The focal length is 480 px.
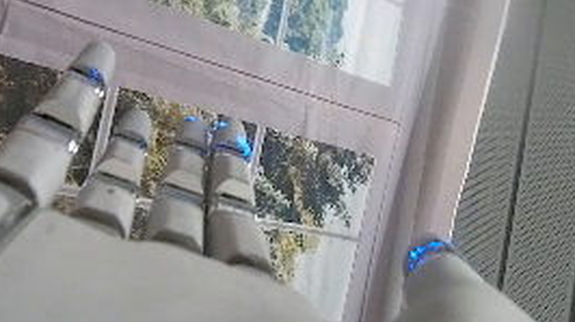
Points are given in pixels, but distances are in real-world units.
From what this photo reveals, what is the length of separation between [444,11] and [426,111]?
0.152 metres

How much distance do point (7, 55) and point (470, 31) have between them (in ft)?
2.221

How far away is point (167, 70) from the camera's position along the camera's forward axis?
56.4 cm

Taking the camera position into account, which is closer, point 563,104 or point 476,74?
point 476,74

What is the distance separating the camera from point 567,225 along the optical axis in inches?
57.53

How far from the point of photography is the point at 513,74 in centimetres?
167.1

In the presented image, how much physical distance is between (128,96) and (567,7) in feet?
5.104

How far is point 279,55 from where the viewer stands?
2.111ft

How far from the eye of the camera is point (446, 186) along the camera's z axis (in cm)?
79.4

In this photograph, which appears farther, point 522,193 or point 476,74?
point 522,193

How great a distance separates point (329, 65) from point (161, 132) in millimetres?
261

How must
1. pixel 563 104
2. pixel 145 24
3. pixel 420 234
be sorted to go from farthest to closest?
pixel 563 104 → pixel 420 234 → pixel 145 24

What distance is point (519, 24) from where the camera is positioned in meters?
1.705

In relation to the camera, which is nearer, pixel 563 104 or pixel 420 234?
pixel 420 234

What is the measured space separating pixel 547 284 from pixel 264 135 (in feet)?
3.839

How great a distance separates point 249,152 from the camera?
0.636 metres

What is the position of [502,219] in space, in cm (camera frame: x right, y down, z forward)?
(65.5, 16.1, 157.2)

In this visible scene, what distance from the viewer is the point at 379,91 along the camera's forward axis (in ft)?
2.430

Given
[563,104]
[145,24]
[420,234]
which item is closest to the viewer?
[145,24]

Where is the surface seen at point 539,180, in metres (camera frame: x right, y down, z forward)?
(0.754, 0.049, 1.546)

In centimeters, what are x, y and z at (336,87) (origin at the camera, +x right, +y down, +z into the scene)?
(6.7, -9.9, 69.8)

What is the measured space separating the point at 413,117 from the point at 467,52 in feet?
0.438

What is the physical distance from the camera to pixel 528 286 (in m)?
1.501
